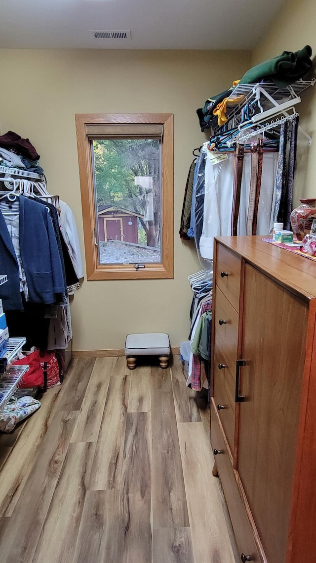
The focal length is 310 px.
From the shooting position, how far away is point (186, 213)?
2.61 meters

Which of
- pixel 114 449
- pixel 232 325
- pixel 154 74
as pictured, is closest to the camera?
pixel 232 325

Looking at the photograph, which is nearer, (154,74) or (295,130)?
(295,130)

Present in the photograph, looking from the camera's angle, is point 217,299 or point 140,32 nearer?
point 217,299

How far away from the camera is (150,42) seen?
2332 millimetres

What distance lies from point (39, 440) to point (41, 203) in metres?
1.55

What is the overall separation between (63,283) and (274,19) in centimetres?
221

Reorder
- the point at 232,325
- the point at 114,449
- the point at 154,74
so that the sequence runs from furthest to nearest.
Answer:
the point at 154,74 → the point at 114,449 → the point at 232,325

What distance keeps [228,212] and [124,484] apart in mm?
1721

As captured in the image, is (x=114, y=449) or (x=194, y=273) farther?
(x=194, y=273)

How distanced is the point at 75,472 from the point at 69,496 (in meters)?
0.15

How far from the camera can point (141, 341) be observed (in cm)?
278

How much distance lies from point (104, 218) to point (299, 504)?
8.20ft

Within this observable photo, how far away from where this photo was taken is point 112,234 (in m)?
2.87

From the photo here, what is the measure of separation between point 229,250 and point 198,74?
6.38 feet

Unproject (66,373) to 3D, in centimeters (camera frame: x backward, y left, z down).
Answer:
(-274, 80, 80)

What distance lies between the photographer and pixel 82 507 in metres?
1.51

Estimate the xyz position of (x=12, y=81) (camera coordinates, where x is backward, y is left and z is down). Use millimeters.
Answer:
(-2457, 1140, -1557)

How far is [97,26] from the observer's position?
2.12 m

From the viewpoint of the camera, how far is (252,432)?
40.3 inches

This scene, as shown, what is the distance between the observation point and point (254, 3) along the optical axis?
6.14ft

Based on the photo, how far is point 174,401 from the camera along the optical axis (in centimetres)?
230

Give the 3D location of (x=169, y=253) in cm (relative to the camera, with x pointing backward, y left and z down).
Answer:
(-280, -10, -25)
